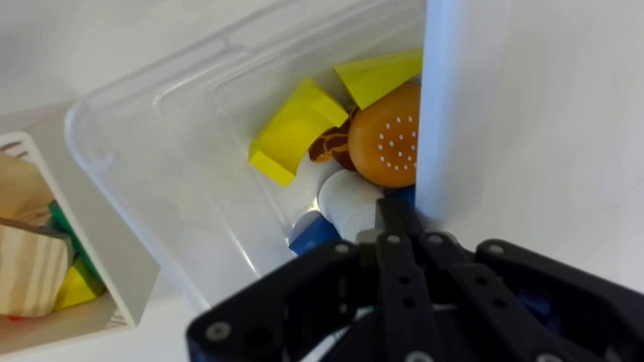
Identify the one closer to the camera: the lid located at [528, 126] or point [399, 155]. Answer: The closer one is point [399, 155].
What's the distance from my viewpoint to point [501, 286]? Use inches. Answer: Approximately 4 inches.
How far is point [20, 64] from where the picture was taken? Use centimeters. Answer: 21 centimeters from the camera.
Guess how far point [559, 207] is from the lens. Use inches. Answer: About 12 inches from the camera.
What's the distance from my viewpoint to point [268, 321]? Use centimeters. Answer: Depth: 9 centimeters.
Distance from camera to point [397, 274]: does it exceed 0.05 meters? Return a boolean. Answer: True
